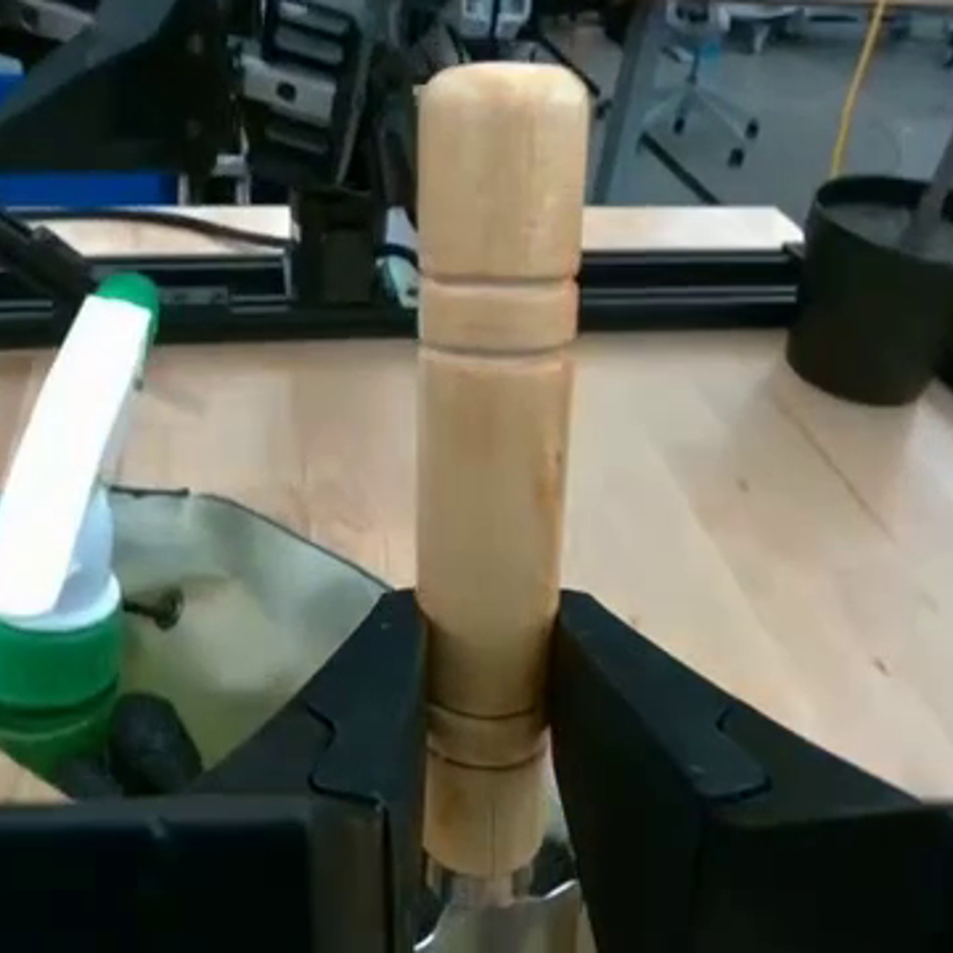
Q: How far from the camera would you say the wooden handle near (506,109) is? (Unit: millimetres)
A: It's about 83 mm away.
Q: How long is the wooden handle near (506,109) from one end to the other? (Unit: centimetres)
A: Roughly 9 cm at its longest.
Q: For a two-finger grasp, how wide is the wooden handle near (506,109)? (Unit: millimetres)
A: 16 mm wide.
